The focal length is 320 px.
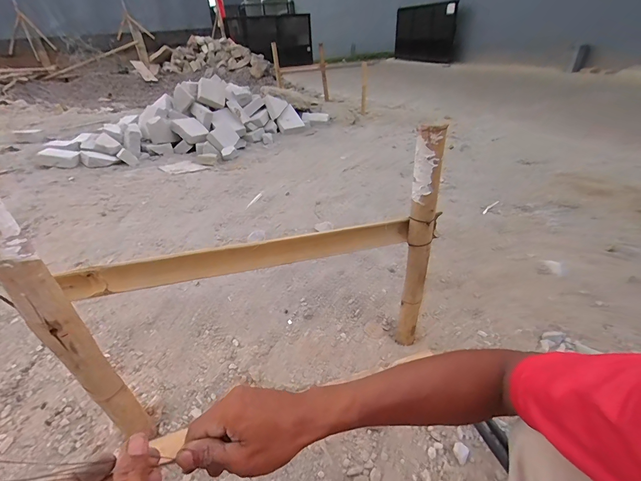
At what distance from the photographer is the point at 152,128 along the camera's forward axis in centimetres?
252.6

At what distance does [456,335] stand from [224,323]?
24.77 inches

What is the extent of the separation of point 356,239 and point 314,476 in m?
0.44

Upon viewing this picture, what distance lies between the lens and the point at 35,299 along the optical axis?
0.42 m

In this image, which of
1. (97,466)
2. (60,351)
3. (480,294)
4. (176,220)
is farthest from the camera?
(176,220)

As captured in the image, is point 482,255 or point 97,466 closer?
point 97,466

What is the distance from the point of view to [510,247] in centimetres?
116.7

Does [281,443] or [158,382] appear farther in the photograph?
[158,382]

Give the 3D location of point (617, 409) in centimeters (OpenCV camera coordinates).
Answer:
(20.5, 11.7, 22.1)

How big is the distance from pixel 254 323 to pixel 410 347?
419mm

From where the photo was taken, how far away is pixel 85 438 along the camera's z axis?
0.65 metres

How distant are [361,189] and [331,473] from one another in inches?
55.58

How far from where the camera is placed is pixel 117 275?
54.6cm

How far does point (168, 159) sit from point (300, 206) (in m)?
1.62

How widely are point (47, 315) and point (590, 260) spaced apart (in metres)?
1.45

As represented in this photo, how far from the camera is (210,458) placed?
0.28 m

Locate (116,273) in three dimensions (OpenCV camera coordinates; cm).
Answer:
(-34.7, 5.6, 54.3)

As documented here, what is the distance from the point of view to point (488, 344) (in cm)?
84.9

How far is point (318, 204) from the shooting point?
1.56 metres

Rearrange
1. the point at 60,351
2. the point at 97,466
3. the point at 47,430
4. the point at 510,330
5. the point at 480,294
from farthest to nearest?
the point at 480,294 > the point at 510,330 > the point at 47,430 > the point at 60,351 > the point at 97,466

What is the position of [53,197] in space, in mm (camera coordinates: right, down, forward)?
(-1406, -227, 1685)

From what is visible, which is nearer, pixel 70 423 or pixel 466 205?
pixel 70 423

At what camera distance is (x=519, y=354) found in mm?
365
